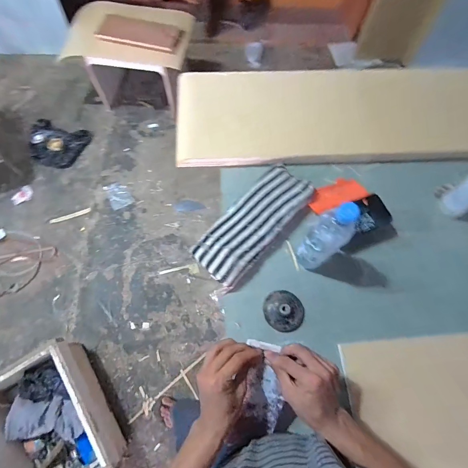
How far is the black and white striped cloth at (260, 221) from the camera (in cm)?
65.9
